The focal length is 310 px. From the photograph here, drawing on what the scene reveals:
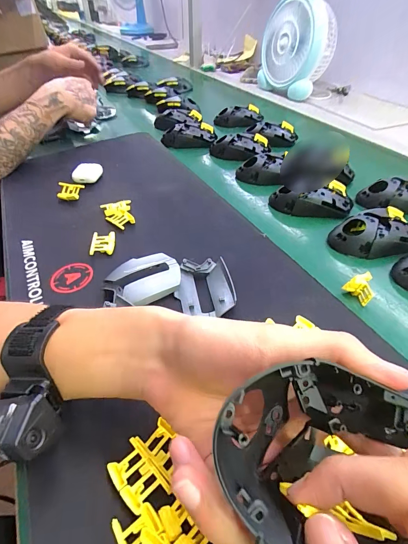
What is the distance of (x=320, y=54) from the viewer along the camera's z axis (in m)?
0.814

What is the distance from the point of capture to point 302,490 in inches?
4.47

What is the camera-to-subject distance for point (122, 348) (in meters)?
0.196

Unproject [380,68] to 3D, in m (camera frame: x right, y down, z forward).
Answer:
(0.538, -0.620, 0.934)

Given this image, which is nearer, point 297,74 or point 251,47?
point 297,74

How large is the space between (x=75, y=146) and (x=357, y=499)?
74.5 centimetres

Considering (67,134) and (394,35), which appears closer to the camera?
(67,134)

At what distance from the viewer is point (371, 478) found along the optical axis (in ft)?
0.326

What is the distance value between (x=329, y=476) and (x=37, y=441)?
0.163m

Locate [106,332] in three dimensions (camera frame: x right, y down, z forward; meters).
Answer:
(-0.064, 0.040, 0.203)

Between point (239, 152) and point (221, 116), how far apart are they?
228 millimetres

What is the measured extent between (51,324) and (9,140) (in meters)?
0.472

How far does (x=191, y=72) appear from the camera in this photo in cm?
126.0

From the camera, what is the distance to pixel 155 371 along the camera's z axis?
0.180 metres

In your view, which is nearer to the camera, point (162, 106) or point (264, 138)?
point (264, 138)

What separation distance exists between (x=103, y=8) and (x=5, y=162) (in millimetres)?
2337

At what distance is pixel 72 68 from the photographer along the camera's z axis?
697mm

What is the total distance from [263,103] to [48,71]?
593 mm

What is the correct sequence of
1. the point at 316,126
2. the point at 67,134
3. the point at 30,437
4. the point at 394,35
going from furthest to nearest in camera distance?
the point at 394,35, the point at 316,126, the point at 67,134, the point at 30,437

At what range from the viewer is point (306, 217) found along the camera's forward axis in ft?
1.482

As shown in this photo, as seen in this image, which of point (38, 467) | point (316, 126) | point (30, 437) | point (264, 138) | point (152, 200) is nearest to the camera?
point (30, 437)

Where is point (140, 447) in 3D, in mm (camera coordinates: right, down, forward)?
(-45, 125, 219)

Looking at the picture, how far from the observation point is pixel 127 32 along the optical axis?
1.914 m
